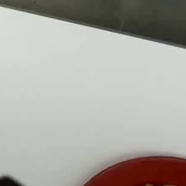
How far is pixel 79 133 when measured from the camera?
592 mm

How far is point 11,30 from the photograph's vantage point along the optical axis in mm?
563

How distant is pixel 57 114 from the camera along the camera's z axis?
58.7cm

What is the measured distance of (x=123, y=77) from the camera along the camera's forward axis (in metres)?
0.58

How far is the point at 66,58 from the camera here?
0.57m

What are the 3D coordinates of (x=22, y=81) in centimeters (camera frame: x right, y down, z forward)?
(-9.1, -1.5, 57.8)

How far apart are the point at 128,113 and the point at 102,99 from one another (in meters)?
0.04

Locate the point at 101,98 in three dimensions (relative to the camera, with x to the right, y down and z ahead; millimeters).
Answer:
(9, 7, 582)

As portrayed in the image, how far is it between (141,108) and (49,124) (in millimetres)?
118

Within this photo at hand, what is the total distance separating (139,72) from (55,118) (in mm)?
121

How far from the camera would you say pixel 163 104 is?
22.98 inches

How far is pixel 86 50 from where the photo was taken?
1.868 ft

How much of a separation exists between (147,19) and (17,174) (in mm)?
930

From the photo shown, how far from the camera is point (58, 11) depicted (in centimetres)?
142.1
